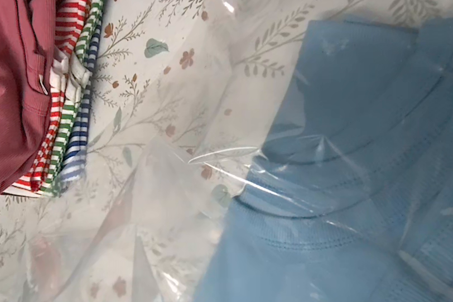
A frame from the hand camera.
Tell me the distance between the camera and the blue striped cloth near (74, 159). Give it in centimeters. Approx. 39.9 centimeters
